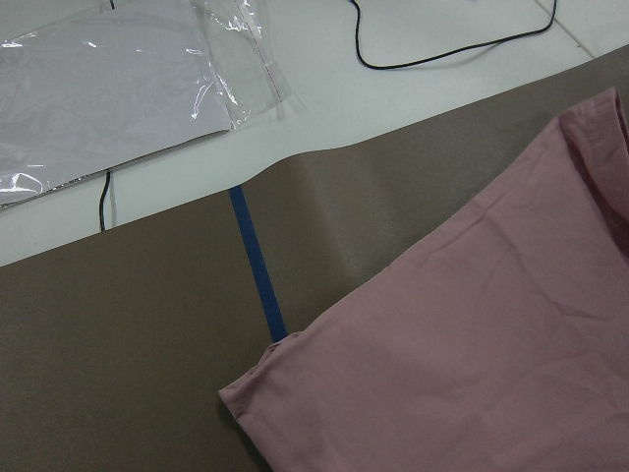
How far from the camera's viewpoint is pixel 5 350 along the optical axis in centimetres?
30.6

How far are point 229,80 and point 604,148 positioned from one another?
0.411 m

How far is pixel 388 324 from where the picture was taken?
28.1 centimetres

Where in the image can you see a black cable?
(442, 55)

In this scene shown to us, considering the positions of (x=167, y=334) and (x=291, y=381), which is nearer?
(x=291, y=381)

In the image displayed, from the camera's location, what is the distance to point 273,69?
560 mm

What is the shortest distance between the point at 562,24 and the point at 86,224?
1.914ft

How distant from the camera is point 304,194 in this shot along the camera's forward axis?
1.100 feet

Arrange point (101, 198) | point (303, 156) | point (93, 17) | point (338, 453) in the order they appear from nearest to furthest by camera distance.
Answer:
point (338, 453)
point (303, 156)
point (101, 198)
point (93, 17)

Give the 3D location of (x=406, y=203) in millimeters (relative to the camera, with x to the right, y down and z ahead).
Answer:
(64, -25, 321)

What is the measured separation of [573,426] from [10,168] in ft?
1.951

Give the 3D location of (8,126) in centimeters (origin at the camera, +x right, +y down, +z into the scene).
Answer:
(-37.8, -13.8, 56.1)

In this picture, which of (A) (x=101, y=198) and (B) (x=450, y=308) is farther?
(A) (x=101, y=198)

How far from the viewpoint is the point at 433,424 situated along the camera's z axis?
0.251 metres

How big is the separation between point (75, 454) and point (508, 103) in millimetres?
380

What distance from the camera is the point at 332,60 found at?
555 mm

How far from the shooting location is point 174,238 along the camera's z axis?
1.088 feet

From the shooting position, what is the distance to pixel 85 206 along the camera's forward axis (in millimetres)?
492

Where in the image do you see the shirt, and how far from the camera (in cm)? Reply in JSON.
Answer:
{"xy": [295, 394], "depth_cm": 26.7}

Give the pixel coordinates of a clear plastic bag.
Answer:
(98, 88)
